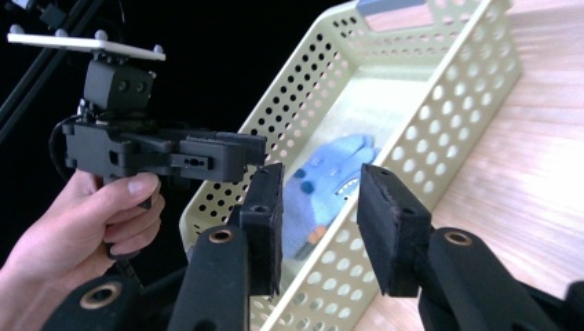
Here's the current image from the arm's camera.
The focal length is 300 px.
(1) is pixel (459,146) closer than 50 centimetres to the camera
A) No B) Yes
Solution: B) Yes
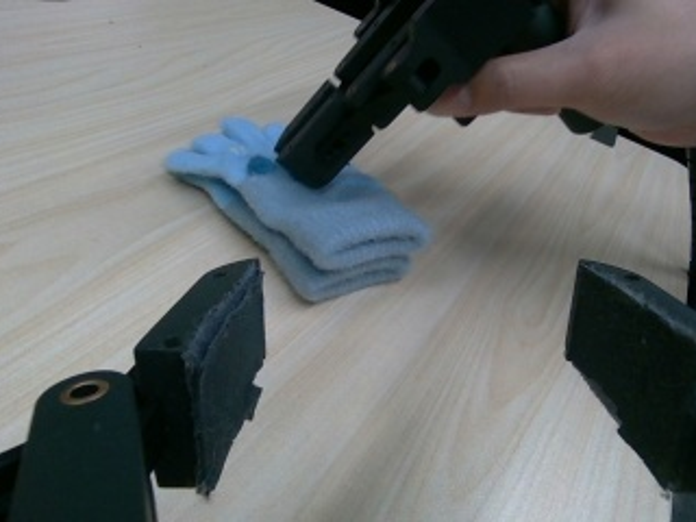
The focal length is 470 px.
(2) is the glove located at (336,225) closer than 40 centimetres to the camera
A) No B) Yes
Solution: B) Yes
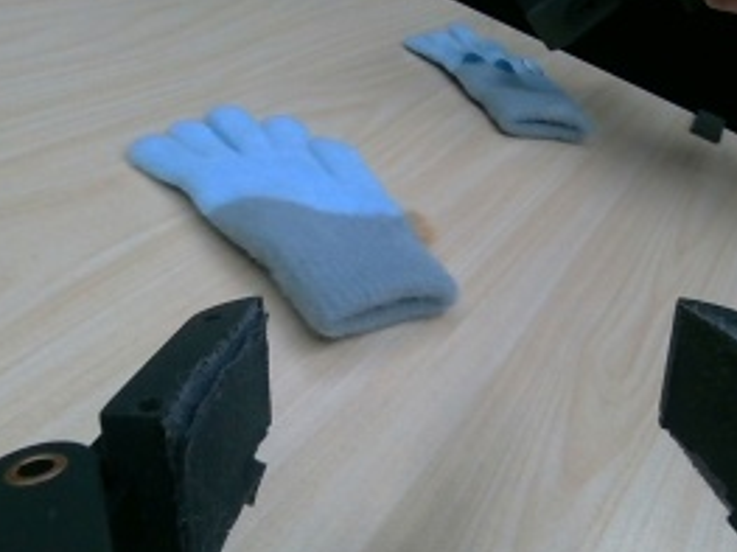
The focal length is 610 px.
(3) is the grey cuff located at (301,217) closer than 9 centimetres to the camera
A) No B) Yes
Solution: A) No
